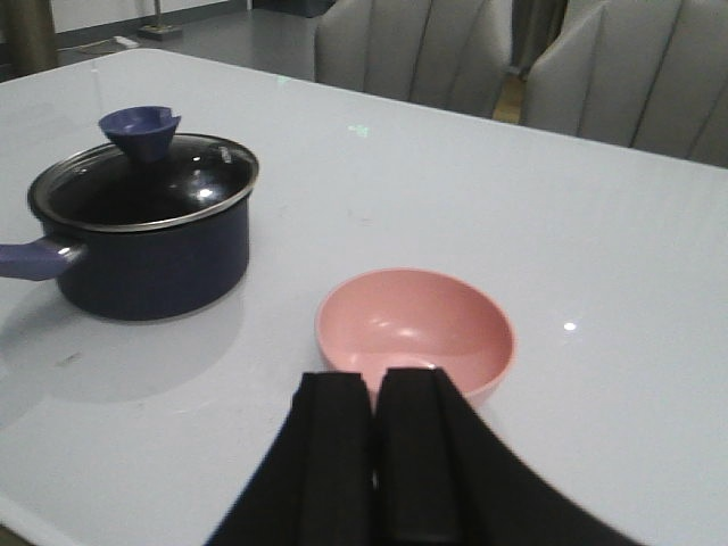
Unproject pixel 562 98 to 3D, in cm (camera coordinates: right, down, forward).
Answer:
(41.3, -33.0, 115.2)

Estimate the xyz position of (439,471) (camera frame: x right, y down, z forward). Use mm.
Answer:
(11, 31, 82)

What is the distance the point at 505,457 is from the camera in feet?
0.272

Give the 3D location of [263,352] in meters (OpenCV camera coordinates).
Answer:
(-0.074, 0.070, 0.427)

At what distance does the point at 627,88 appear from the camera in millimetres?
1153

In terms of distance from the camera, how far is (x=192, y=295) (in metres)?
0.449

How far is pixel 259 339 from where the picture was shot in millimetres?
439

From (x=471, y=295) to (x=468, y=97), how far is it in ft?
3.098

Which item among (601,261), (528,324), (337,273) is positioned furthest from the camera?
(601,261)

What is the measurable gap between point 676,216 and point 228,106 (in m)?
0.642

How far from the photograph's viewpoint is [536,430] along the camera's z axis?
15.04 inches

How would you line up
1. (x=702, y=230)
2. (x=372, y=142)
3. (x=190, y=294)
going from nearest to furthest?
(x=190, y=294)
(x=702, y=230)
(x=372, y=142)

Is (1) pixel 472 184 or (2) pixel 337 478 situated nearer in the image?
(2) pixel 337 478

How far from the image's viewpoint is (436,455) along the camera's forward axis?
8.5cm

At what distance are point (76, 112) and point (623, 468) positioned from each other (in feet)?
2.658

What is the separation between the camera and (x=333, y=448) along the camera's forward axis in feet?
0.278

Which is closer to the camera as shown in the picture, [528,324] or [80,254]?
[80,254]

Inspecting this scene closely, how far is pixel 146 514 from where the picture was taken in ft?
1.032

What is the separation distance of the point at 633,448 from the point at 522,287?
179mm

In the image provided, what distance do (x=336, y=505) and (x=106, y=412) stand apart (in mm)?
347

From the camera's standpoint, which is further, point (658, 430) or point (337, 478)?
point (658, 430)

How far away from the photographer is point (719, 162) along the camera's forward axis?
1.064 meters

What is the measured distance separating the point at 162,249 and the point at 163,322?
0.071 meters
